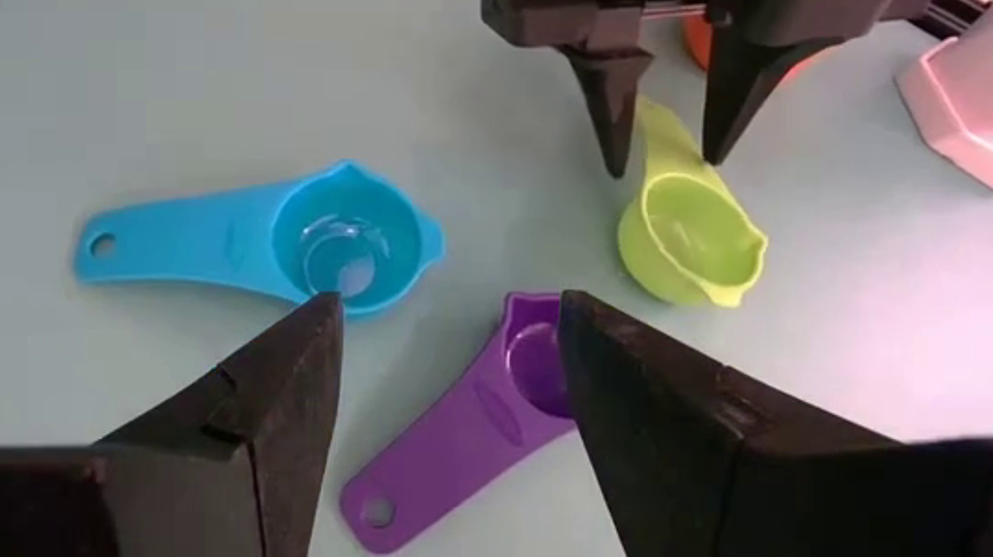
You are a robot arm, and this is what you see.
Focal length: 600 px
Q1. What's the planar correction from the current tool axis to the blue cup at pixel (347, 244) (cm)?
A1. 3.7 cm to the left; 4.0 cm down.

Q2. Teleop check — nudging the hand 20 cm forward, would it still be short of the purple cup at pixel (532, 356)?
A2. No.

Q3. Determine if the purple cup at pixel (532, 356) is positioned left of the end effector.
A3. No.

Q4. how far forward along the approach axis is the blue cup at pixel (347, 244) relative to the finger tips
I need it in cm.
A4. 13.9 cm.

